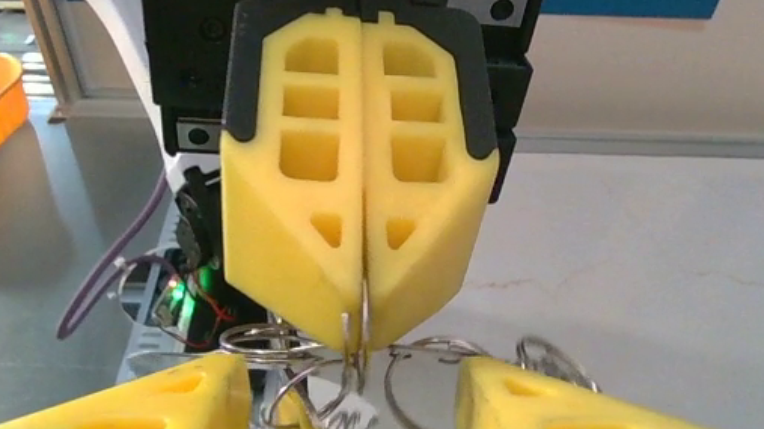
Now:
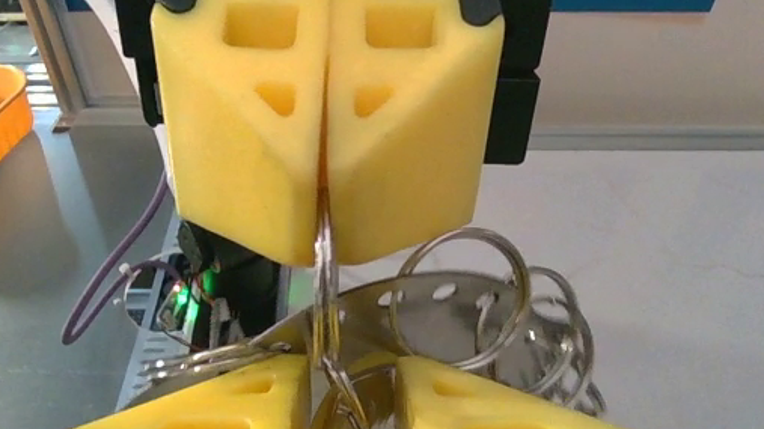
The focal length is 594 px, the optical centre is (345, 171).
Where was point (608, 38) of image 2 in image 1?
[608, 42]
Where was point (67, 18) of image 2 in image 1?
[65, 9]
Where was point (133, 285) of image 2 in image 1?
[128, 279]
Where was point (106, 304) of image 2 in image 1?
[101, 298]
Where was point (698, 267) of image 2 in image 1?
[694, 273]
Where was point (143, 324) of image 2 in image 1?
[138, 319]
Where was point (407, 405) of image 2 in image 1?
on the gripper
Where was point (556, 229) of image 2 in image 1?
[554, 232]
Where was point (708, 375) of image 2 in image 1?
[703, 381]
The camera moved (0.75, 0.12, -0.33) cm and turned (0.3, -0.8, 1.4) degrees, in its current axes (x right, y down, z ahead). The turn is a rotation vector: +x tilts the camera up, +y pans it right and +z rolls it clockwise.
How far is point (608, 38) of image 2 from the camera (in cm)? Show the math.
Same point in image 1: (608, 42)
Lens distortion: small
Without the rotation = (608, 42) rotated by (-0.3, 0.8, -1.4) degrees = (614, 38)
Disparity in x = 614 - 608 = 6 px, too small to triangulate
Depth by eye ~ 73.1 cm
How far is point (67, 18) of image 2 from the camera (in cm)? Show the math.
Same point in image 1: (65, 9)
Lens distortion: small
Without the rotation = (65, 9) rotated by (-0.3, 0.8, -1.4) degrees = (72, 20)
Disparity in x = 72 - 67 = 5 px, too small to triangulate
Depth by eye ~ 69.9 cm
